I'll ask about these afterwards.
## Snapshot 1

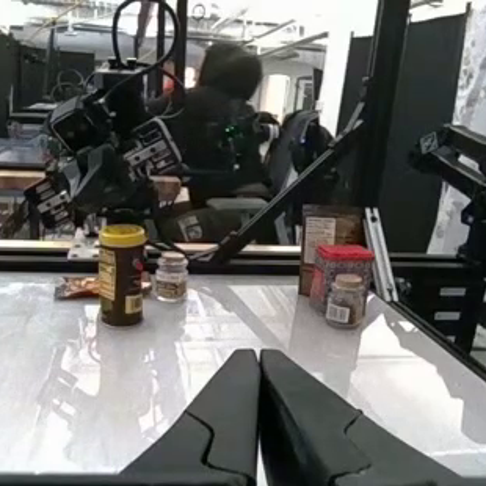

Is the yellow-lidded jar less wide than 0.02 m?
No
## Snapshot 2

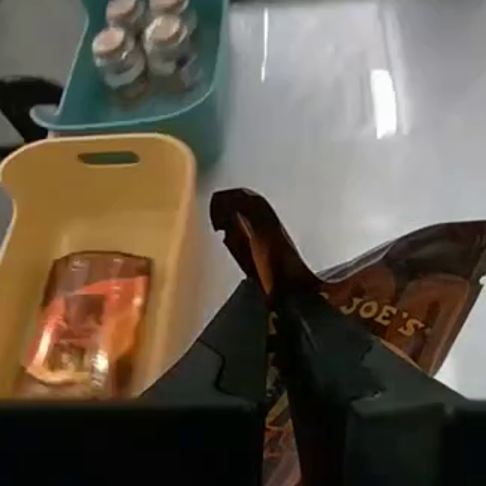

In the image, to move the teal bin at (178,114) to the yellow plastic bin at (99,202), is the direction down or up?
Down
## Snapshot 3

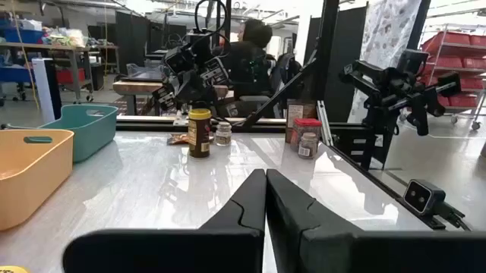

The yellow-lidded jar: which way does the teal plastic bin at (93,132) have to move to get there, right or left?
Right
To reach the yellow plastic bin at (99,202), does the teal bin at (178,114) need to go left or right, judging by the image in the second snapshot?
Left
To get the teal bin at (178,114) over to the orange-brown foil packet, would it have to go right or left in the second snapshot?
Left
